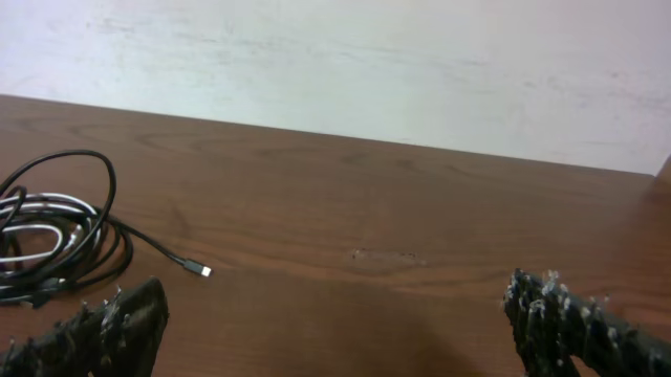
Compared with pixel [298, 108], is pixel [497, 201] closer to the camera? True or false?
True
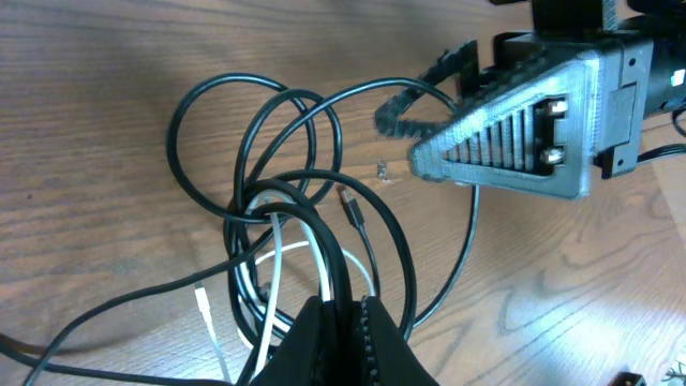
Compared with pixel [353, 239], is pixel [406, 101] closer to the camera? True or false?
True
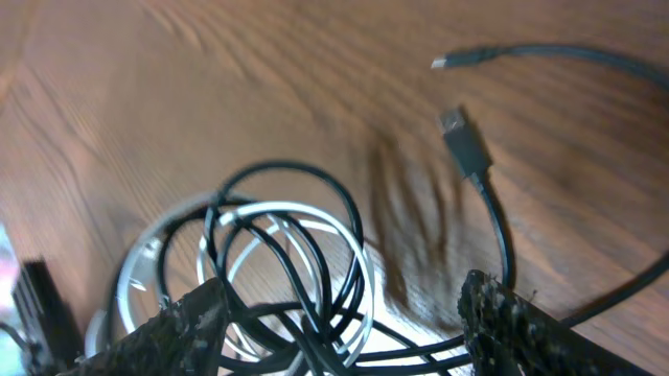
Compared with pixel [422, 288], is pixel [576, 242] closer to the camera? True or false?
True
